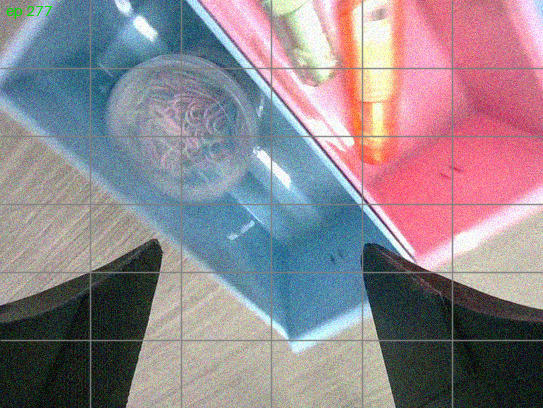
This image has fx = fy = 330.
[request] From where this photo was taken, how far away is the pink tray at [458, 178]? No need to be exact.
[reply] 6 in
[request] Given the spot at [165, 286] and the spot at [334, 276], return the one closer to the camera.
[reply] the spot at [334, 276]
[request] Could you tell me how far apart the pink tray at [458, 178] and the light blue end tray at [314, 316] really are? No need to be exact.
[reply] 4 in
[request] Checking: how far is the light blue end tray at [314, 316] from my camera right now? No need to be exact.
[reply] 7 in
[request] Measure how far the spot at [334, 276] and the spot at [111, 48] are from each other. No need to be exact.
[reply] 6 in
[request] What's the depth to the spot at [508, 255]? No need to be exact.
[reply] 9 in
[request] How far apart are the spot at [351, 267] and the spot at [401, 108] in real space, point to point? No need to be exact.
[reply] 4 in
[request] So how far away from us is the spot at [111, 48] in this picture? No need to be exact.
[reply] 7 in
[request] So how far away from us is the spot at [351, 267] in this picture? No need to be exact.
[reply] 7 in
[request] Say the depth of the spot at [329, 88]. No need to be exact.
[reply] 7 in
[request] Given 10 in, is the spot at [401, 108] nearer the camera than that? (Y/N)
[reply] Y
